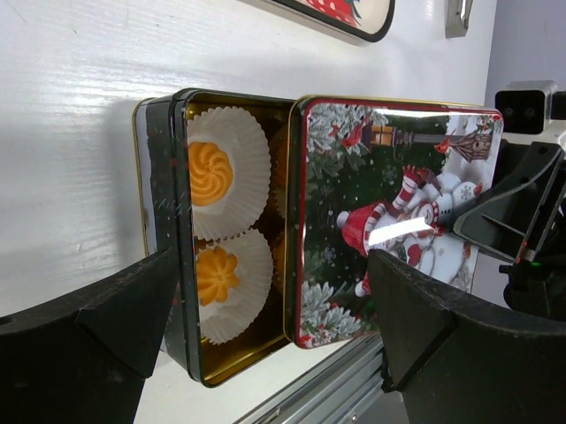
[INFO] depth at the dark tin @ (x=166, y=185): 18.3 centimeters
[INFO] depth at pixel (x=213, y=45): 22.7 centimeters
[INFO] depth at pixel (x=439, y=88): 49.6 centimeters
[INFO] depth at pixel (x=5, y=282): 16.7 centimeters
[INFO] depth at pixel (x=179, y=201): 17.9 centimeters
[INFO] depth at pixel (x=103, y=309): 8.8 centimeters
